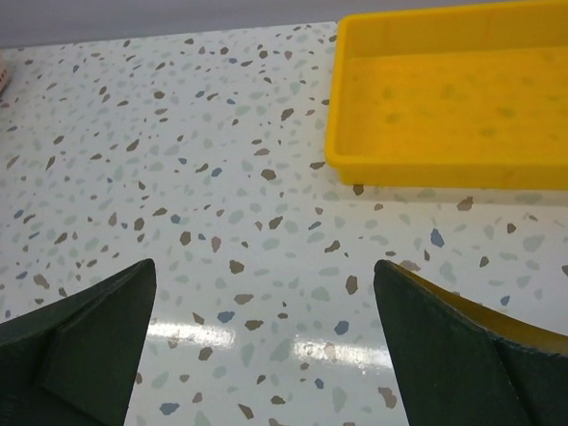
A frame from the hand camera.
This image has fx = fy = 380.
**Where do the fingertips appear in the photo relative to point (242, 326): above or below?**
above

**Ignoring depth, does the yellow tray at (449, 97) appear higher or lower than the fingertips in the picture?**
higher

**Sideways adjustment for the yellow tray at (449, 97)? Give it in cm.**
23.3 right

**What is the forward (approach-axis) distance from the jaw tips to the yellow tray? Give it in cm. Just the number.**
34.9

